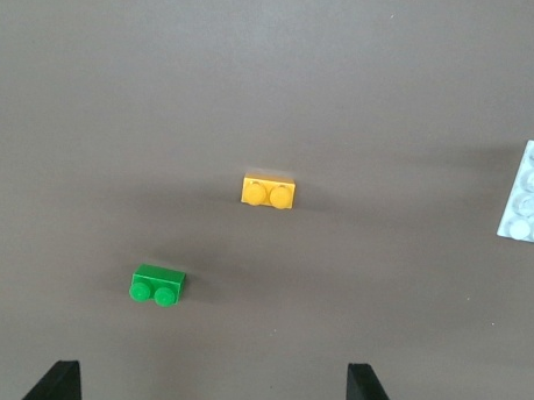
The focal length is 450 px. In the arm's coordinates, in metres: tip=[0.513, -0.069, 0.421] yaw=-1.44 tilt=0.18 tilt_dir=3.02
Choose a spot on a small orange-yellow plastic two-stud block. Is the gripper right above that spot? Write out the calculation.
Small orange-yellow plastic two-stud block: pixel (262, 191)
Spot straight below the gripper: (251, 162)
Error right in the image ~ 0.014 m
Error up in the image ~ -0.027 m
Image right, in the arm's axes = (cos(yaw), sin(yaw)) = (cos(-1.44), sin(-1.44)) = (0.130, -0.991)
Image up, in the arm's axes = (-sin(yaw), cos(yaw)) = (0.991, 0.130)
Move = error right * image right + error up * image up = 0.014 * (0.130, -0.991) + (-0.027) * (0.991, 0.130) = (-0.025, -0.017) m
New position = tip + move = (0.513, -0.069) + (-0.025, -0.017) = (0.488, -0.086) m
Distance to move = sqrt((-0.025)**2 + (-0.017)**2) = 0.030 m
Lined up (within 0.02 m)? 0.030 >= 0.02, so no
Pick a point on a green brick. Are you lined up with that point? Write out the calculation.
Green brick: pixel (159, 284)
Spot straight below the gripper: (251, 162)
Error right in the image ~ -0.121 m
Error up in the image ~ -0.153 m
Image right, in the arm's axes = (cos(yaw), sin(yaw)) = (cos(-1.44), sin(-1.44)) = (0.130, -0.991)
Image up, in the arm's axes = (-sin(yaw), cos(yaw)) = (0.991, 0.130)
Move = error right * image right + error up * image up = -0.121 * (0.130, -0.991) + (-0.153) * (0.991, 0.130) = (-0.167, 0.100) m
New position = tip + move = (0.513, -0.069) + (-0.167, 0.100) = (0.346, 0.031) m
Distance to move = sqrt((-0.167)**2 + 0.100**2) = 0.195 m
Lined up (within 0.02 m)? 0.195 >= 0.02, so no
